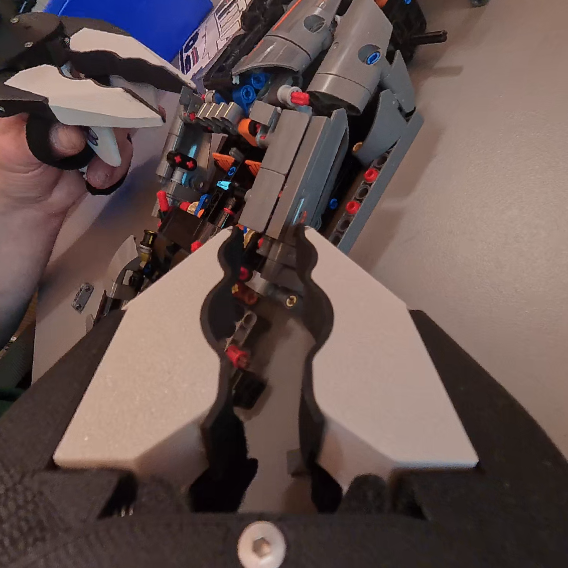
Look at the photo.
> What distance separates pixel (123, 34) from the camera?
24.8 centimeters
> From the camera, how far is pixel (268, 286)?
16.0 centimeters
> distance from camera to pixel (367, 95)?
15.3 centimeters
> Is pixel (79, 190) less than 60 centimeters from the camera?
yes
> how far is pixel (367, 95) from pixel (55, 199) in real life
28.3 centimeters
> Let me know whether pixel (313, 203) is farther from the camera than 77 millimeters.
yes
